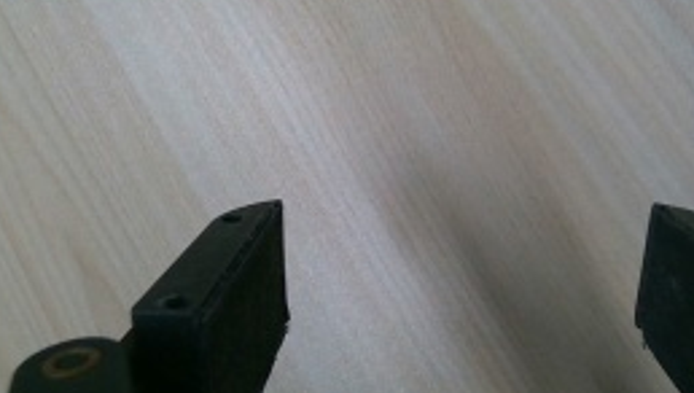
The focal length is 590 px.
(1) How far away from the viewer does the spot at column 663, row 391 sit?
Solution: 12.5 centimetres
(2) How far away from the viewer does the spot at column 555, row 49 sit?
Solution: 12.8 centimetres
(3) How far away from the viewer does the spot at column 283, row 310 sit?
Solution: 10.4 centimetres
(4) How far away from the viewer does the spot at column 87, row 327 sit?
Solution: 16.4 centimetres
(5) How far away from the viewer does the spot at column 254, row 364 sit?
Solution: 8.6 centimetres
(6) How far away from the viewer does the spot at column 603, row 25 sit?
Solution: 12.5 centimetres
